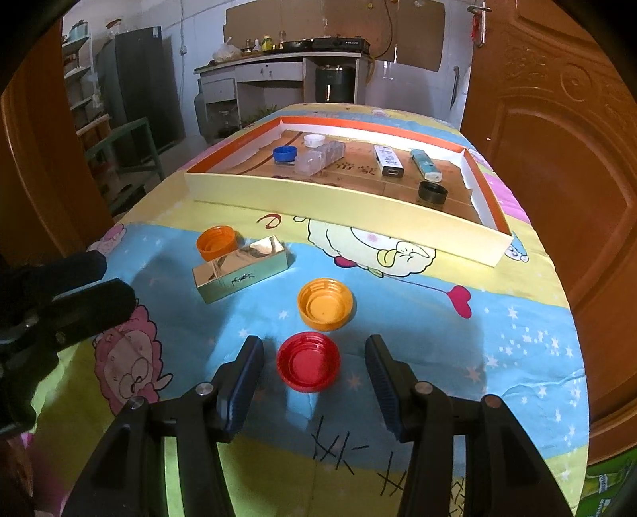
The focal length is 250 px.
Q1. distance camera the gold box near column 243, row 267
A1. It's roughly 5.7 inches from the lens.

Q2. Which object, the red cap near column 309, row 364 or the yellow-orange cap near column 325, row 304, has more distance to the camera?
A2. It's the yellow-orange cap.

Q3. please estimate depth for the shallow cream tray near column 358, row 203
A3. Somewhere near 6.8 inches.

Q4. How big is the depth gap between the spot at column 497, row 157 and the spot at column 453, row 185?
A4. Around 8.8 inches, I think.

